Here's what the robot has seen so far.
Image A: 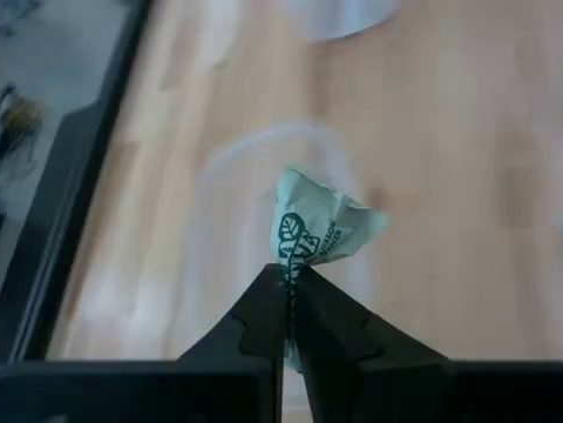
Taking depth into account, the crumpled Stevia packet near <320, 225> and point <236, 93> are 25 cm apart.
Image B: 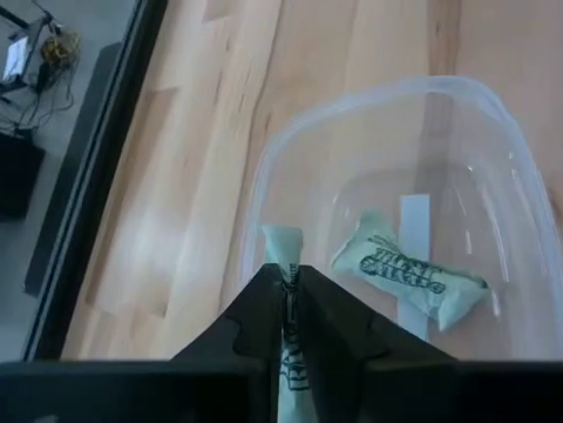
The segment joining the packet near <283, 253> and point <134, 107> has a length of 25 cm.
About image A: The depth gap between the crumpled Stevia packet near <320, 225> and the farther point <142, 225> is 21 cm.
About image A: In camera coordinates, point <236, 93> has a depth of 32 cm.
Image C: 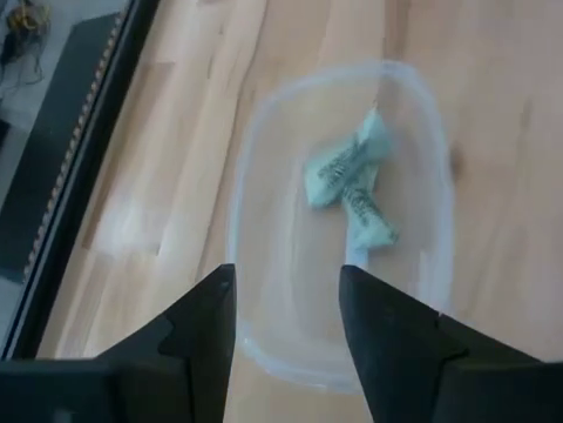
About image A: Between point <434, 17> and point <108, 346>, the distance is 33 cm.
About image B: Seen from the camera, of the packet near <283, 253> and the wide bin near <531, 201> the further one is the wide bin.
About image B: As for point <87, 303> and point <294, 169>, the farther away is point <87, 303>.
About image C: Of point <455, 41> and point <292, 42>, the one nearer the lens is point <455, 41>.
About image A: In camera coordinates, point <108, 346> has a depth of 28 cm.
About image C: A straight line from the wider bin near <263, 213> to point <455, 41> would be 15 cm long.
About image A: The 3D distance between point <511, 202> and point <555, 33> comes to 10 cm.
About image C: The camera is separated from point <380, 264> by 20 cm.
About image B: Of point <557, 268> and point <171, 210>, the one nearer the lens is point <557, 268>.
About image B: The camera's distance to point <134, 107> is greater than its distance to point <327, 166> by 11 cm.
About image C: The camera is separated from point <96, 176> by 32 cm.
